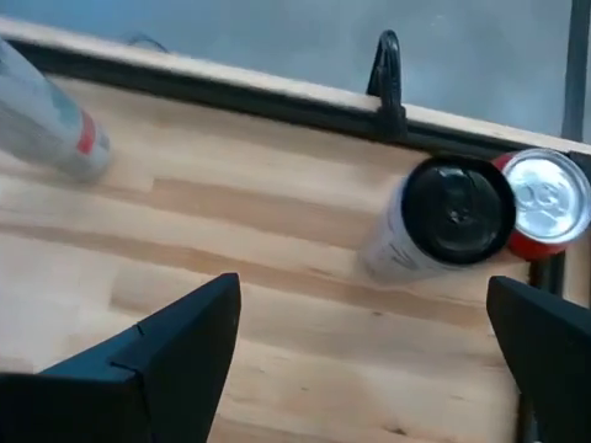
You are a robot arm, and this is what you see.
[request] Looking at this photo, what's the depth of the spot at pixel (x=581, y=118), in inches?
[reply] 49.2 inches.
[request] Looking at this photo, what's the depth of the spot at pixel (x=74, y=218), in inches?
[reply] 13.5 inches.
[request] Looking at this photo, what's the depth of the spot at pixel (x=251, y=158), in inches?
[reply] 13.8 inches.
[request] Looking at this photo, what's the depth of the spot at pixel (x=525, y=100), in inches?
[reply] 50.1 inches.
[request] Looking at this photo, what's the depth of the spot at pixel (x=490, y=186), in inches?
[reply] 7.1 inches.
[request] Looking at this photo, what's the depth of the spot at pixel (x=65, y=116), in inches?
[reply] 11.4 inches.
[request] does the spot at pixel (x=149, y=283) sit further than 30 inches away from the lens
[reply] No.
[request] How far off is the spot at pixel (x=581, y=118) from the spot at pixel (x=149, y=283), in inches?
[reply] 58.1 inches.
